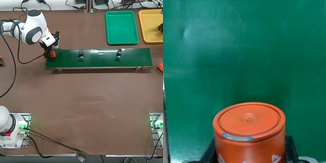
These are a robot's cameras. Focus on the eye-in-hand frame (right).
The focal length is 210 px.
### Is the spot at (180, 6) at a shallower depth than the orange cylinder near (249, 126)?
No.

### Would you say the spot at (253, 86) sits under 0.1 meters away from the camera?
No.

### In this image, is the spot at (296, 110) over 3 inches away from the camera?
Yes.

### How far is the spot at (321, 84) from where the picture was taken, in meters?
About 0.185 meters.

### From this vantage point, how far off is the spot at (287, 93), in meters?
About 0.186 meters.

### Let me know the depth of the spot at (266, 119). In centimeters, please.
About 12.2 centimeters.

